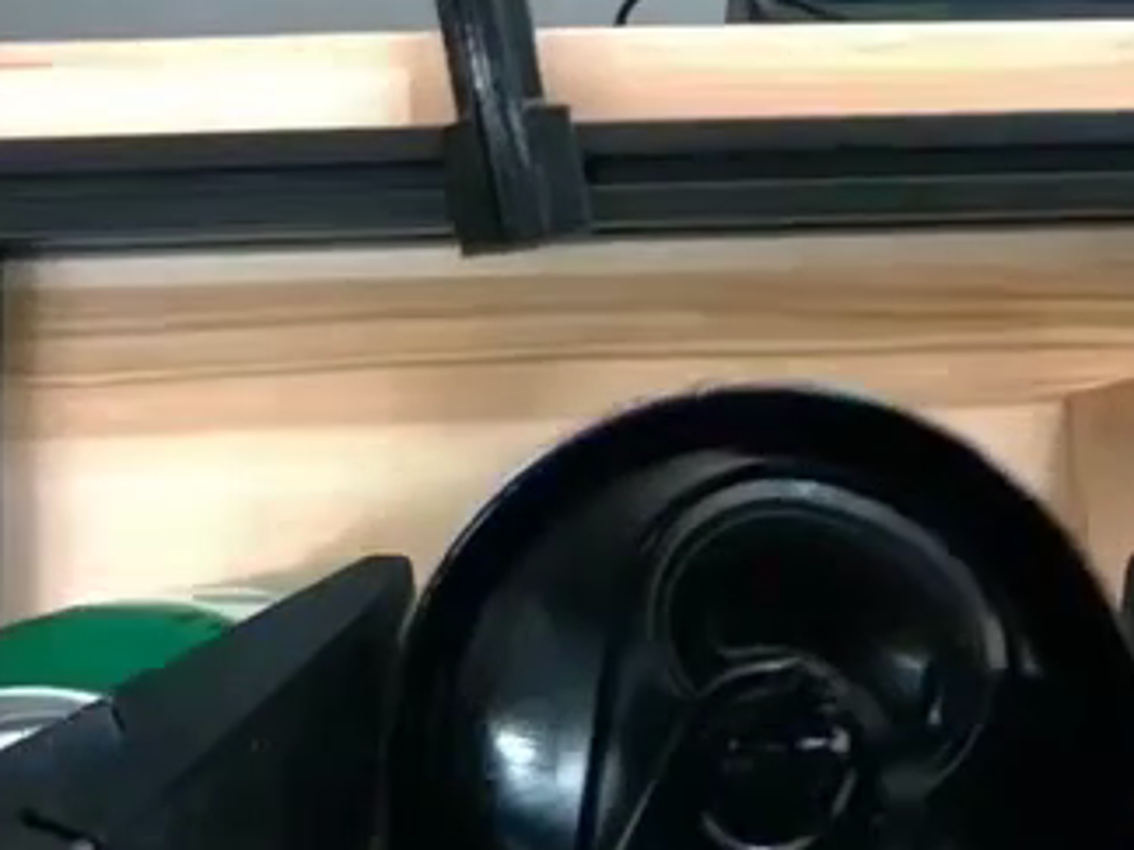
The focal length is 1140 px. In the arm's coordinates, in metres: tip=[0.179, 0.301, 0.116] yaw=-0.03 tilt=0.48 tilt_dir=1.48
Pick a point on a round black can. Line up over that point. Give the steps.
Round black can: pixel (768, 718)
Where the gripper would land: (780, 609)
Error right in the picture: about -0.003 m
Error up in the picture: about -0.009 m
Picture right, in the arm's axes = (cos(yaw), sin(yaw)) = (cos(-0.03), sin(-0.03)) = (1.000, -0.030)
Picture up, in the arm's axes = (-sin(yaw), cos(yaw)) = (0.030, 1.000)
Move = error right * picture right + error up * picture up = -0.003 * (1.000, -0.030) + (-0.009) * (0.030, 1.000) = (-0.003, -0.009) m
Goal = tip + move = (0.179, 0.301) + (-0.003, -0.009) = (0.176, 0.292) m
Distance to move = sqrt((-0.003)^2 + (-0.009)^2) = 0.009 m
Lined up already (within 0.02 m)? 0.009 < 0.02, so yes
